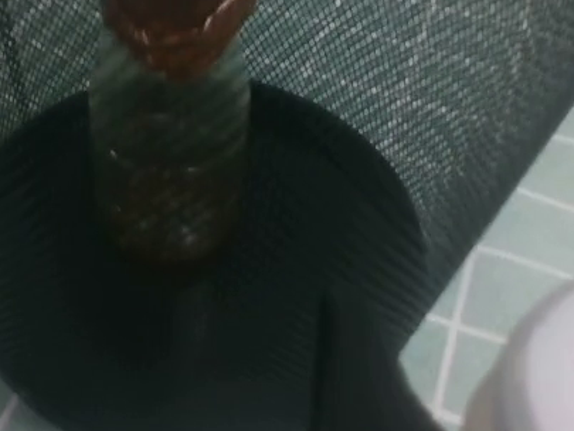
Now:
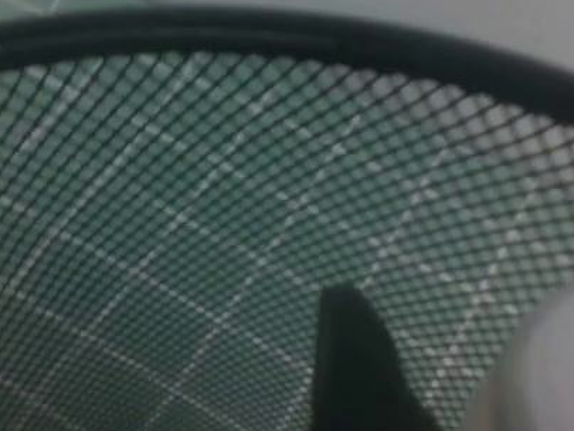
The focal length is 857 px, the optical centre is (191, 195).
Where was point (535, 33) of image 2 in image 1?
out of view
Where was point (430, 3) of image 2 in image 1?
out of view
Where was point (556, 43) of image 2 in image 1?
out of view
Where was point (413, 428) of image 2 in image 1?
on the gripper
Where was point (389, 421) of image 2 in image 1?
on the gripper
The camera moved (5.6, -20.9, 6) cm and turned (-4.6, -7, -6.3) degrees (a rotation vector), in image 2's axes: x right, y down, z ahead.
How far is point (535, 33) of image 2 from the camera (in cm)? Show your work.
In image 1: out of view, so can't triangulate
Depth ≈ 34.4 cm
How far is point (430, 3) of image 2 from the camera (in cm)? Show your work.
In image 1: out of view, so can't triangulate
Depth ≈ 36.4 cm
